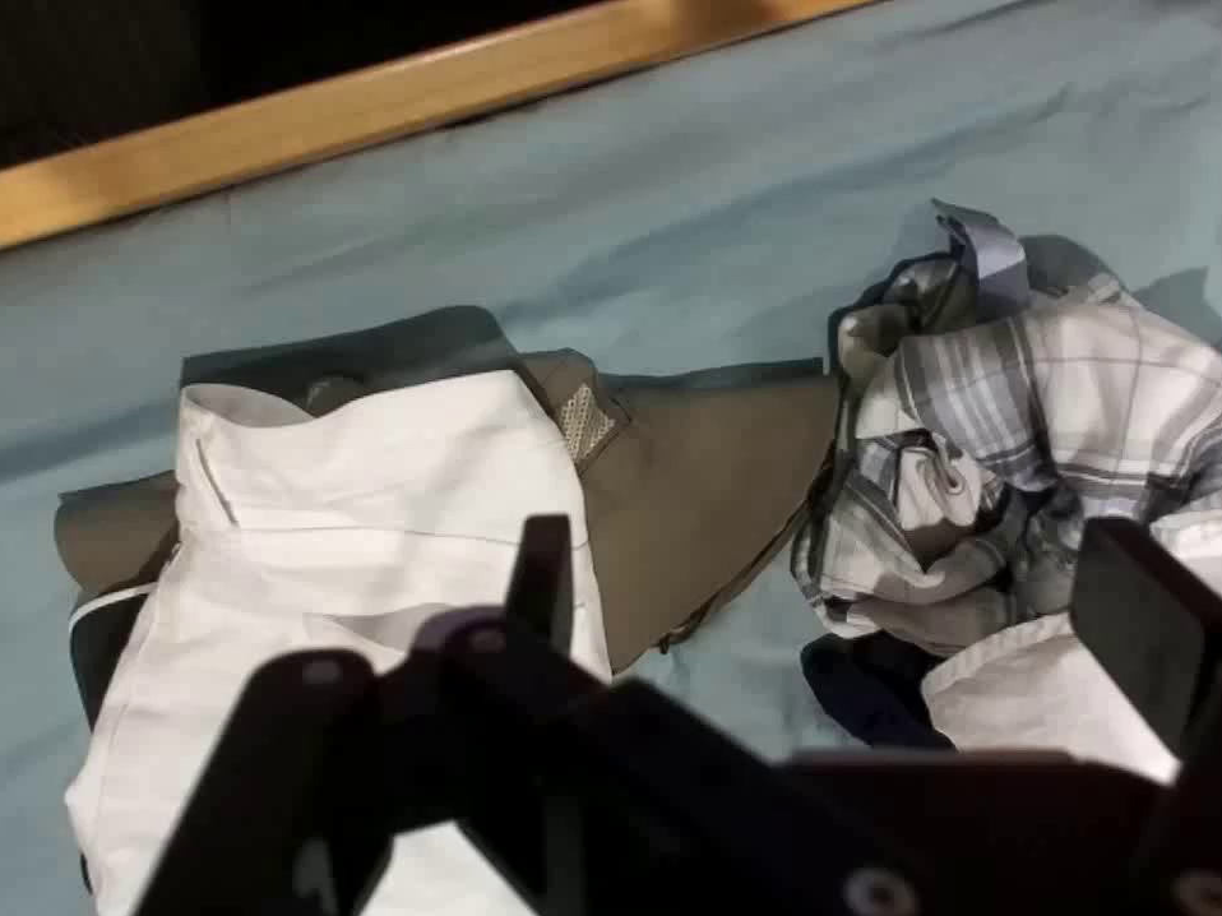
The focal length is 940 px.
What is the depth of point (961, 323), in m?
0.47
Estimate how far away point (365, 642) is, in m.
0.41
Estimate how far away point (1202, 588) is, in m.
0.13
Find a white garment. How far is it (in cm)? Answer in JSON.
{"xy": [357, 508], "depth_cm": 39.3}
